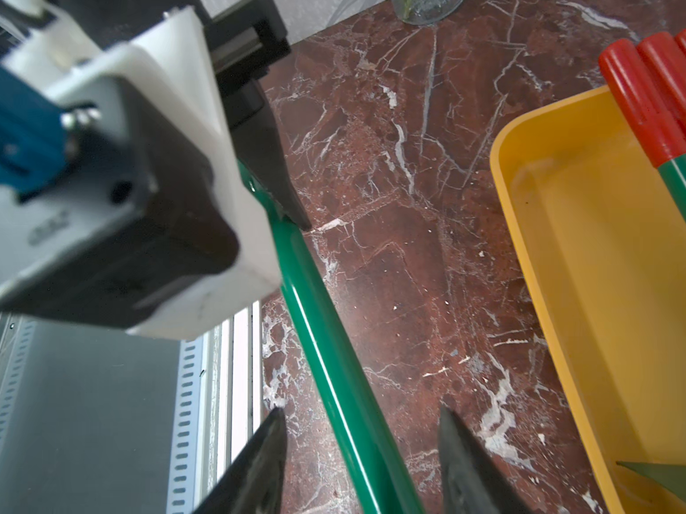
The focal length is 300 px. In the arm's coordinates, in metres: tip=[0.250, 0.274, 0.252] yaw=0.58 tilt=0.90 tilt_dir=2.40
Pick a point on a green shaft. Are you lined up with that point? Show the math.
Green shaft: pixel (385, 488)
Where the gripper would land if it went straight down: (386, 411)
Offset right in the picture: about 0.000 m
Offset up in the picture: about -0.024 m
Picture right, in the arm's axes = (cos(yaw), sin(yaw)) = (cos(0.58), sin(0.58)) = (0.836, 0.548)
Picture up, in the arm's axes = (-sin(yaw), cos(yaw)) = (-0.548, 0.836)
Move = offset right * picture right + offset up * picture up = 0.000 * (0.836, 0.548) + (-0.024) * (-0.548, 0.836) = (0.013, -0.020) m
New position = tip + move = (0.250, 0.274) + (0.013, -0.020) = (0.263, 0.254) m
Distance to move = sqrt(0.013^2 + (-0.020)^2) = 0.024 m
Lined up (within 0.02 m)? 0.024 >= 0.02, so no
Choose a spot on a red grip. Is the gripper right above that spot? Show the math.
Red grip: pixel (634, 90)
Where the gripper would land if it went straight down: (386, 411)
Offset right in the picture: about 0.200 m
Offset up in the picture: about 0.229 m
Picture right, in the arm's axes = (cos(yaw), sin(yaw)) = (cos(0.58), sin(0.58)) = (0.836, 0.548)
Picture up, in the arm's axes = (-sin(yaw), cos(yaw)) = (-0.548, 0.836)
Move = offset right * picture right + offset up * picture up = 0.200 * (0.836, 0.548) + 0.229 * (-0.548, 0.836) = (0.042, 0.301) m
New position = tip + move = (0.250, 0.274) + (0.042, 0.301) = (0.292, 0.575) m
Distance to move = sqrt(0.042^2 + 0.301^2) = 0.304 m
Lined up (within 0.02 m)? 0.304 >= 0.02, so no
